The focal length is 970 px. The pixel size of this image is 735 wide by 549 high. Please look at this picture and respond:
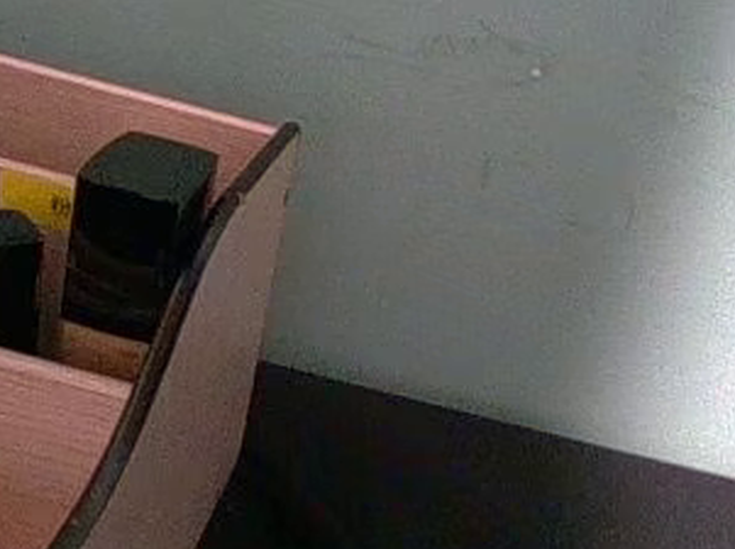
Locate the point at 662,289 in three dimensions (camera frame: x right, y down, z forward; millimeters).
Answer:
(129, 7, 416)

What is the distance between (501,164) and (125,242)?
0.684 ft

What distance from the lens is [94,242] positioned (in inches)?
9.13

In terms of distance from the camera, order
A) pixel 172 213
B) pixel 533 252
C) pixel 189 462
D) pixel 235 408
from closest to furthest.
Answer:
pixel 172 213 → pixel 189 462 → pixel 235 408 → pixel 533 252

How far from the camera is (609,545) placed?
372mm

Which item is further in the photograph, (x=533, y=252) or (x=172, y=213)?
(x=533, y=252)

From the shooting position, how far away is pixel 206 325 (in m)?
0.250

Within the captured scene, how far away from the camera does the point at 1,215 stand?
9.87 inches

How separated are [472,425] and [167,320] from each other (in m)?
0.231

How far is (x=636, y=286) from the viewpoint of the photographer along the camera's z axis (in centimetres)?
41.7

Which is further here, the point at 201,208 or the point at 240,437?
the point at 240,437

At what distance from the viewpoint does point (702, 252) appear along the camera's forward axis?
0.407 m

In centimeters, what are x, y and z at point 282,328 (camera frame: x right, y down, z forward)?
(-3.9, 2.5, 44.9)

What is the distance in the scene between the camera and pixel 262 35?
0.391m

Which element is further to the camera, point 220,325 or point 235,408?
point 235,408

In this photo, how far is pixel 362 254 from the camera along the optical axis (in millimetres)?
427

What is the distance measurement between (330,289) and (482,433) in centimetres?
9.4

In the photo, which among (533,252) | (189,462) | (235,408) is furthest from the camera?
(533,252)

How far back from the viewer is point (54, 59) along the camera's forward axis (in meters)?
0.406

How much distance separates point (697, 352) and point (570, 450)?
72 mm

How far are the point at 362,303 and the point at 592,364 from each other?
10.9 cm

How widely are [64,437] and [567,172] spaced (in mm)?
243

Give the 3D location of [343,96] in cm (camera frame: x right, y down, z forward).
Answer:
(-1.0, -7.3, 39.8)
